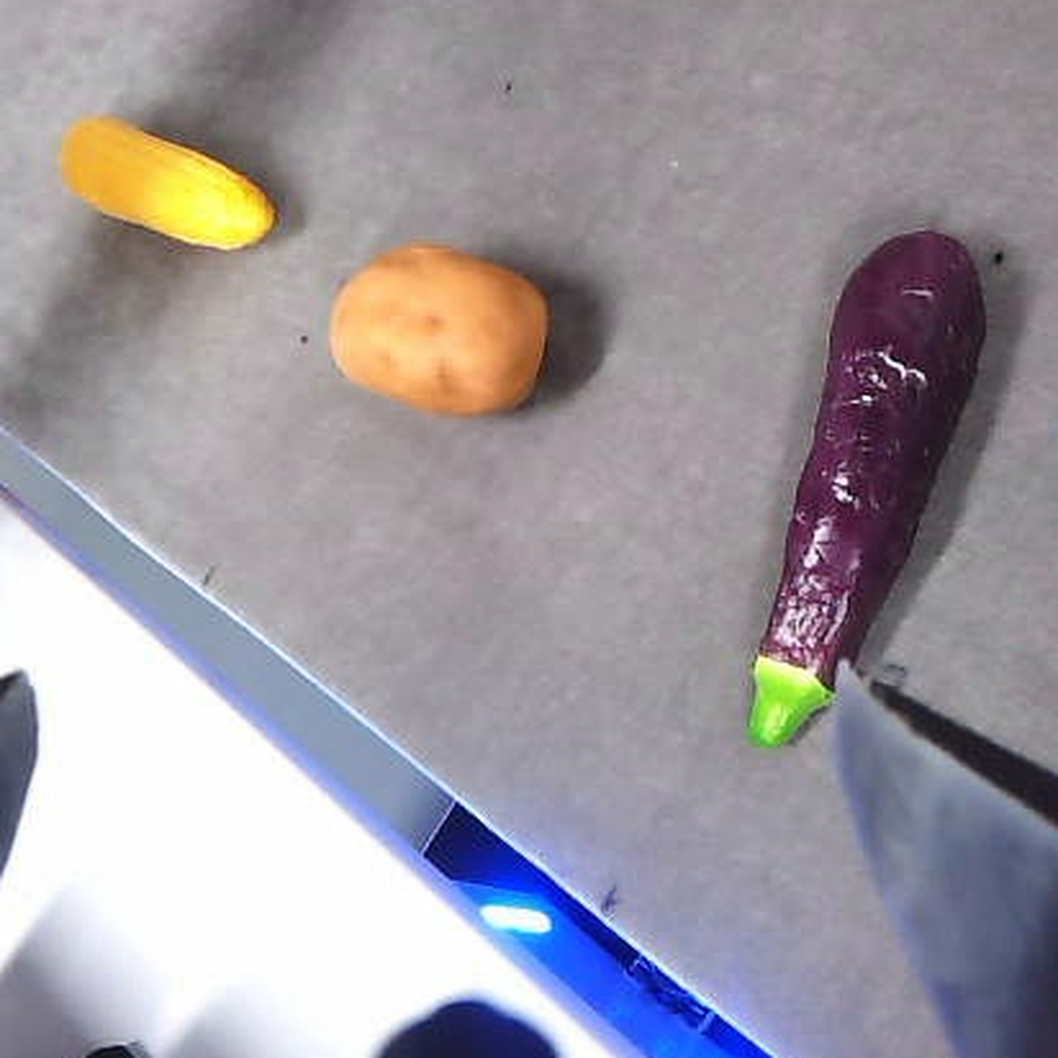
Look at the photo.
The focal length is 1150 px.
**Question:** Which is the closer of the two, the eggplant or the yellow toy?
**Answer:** the eggplant

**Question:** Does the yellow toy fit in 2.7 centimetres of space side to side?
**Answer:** nope

